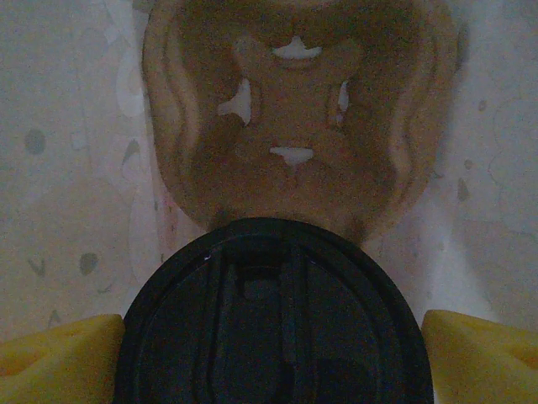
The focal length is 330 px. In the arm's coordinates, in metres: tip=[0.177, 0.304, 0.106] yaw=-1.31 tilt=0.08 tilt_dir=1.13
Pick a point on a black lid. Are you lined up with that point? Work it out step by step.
Black lid: at (244, 310)
Going straight down, the gripper lands at: (273, 326)
Error right in the picture: about -0.008 m
Error up in the picture: about 0.007 m
Picture right, in the arm's axes = (cos(yaw), sin(yaw)) = (cos(-1.31), sin(-1.31)) = (0.258, -0.966)
Picture up, in the arm's axes = (-sin(yaw), cos(yaw)) = (0.966, 0.258)
Move = error right * picture right + error up * picture up = -0.008 * (0.258, -0.966) + 0.007 * (0.966, 0.258) = (0.005, 0.010) m
New position = tip + move = (0.177, 0.304) + (0.005, 0.010) = (0.182, 0.314) m
Distance to move = sqrt(0.005^2 + 0.010^2) = 0.011 m
Lined up (within 0.02 m)? 0.011 < 0.02, so yes
